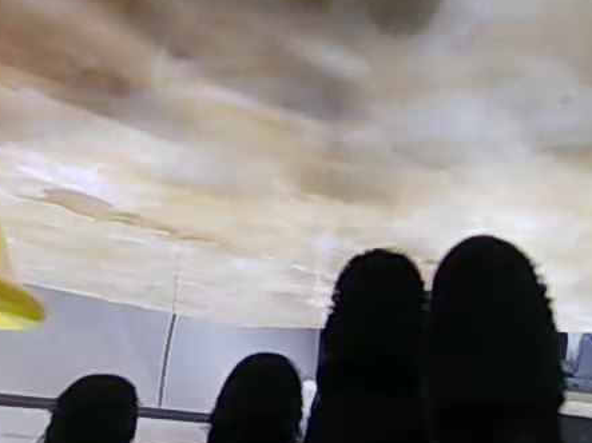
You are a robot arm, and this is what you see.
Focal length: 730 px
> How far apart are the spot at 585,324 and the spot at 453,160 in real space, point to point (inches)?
~9.3 inches
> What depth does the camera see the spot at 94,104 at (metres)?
Around 0.149 metres.
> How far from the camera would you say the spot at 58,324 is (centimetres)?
The spot at 58,324 sits about 52.6 centimetres away.
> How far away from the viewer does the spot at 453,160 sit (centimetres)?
Roughly 16.4 centimetres.
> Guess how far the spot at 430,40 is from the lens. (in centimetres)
About 11.5 centimetres.
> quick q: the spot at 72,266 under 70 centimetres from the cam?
Yes
